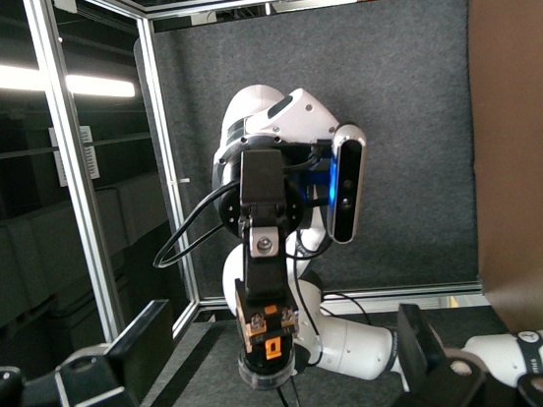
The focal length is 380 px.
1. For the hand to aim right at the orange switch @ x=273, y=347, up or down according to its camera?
down
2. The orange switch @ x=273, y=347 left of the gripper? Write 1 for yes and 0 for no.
1
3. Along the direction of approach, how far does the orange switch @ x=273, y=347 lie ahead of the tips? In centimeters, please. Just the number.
8.3
